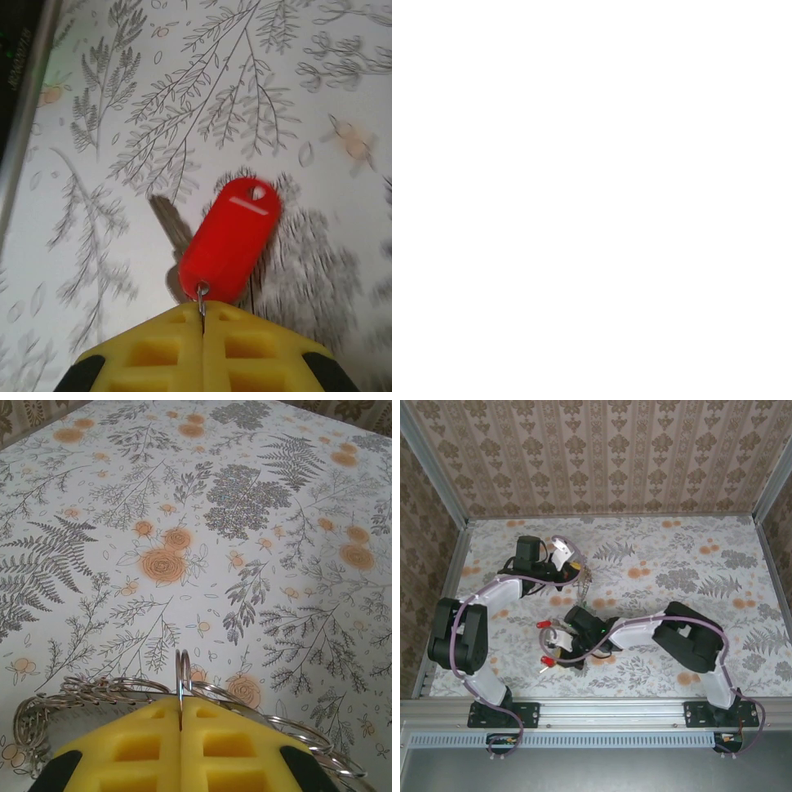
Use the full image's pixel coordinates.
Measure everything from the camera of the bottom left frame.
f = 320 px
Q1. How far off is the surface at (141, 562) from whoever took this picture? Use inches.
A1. I'd say 12.4 inches.

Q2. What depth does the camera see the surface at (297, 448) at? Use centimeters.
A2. I'd say 50.2 centimeters.

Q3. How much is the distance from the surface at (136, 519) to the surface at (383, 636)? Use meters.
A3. 0.273 meters or so.

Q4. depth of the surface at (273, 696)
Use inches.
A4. Looks like 10.0 inches.

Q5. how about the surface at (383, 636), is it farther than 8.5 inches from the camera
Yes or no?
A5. Yes.

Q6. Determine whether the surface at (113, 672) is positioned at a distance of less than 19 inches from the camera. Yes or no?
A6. Yes.

